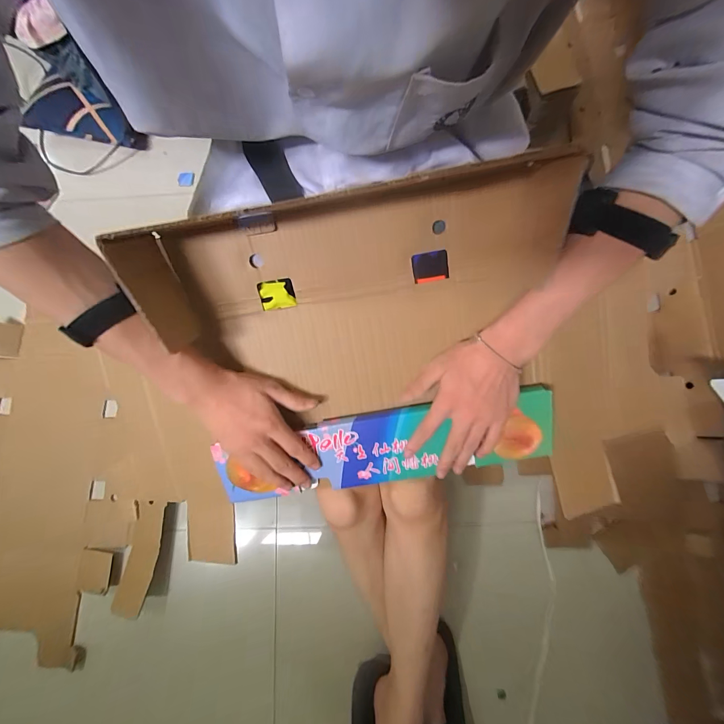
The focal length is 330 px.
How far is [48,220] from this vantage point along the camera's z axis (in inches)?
10.38

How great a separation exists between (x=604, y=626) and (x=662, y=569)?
0.156 metres

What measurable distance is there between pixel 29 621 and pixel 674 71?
1159 mm

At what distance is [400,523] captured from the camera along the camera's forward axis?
43.8 cm

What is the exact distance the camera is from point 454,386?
0.343 meters

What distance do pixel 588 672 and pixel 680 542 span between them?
0.990 feet

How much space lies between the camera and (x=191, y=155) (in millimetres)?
851

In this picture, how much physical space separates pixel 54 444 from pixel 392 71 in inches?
36.39

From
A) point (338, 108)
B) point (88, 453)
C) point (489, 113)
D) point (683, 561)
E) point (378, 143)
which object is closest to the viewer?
point (338, 108)

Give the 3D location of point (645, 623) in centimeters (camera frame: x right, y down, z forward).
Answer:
(53.3, 49.2, 61.9)

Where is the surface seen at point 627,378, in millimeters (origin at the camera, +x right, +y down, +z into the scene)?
(323, 20, 400)

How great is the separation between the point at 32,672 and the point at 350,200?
1.037m

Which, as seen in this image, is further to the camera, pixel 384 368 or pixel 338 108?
pixel 384 368

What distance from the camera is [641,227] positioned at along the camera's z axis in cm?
26.9

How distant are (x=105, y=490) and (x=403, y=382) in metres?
0.710

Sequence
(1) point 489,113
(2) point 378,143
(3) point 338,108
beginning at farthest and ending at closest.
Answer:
(1) point 489,113 → (2) point 378,143 → (3) point 338,108

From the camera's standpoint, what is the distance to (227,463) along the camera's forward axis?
38.5 cm

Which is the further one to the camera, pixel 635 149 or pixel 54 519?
pixel 54 519

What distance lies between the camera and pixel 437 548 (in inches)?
17.06

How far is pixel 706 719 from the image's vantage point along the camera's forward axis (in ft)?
1.815

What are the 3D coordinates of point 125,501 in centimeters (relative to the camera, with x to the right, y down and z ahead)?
(-48.9, 28.8, 67.9)

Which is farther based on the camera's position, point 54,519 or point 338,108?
point 54,519

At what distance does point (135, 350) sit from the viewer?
0.304 meters
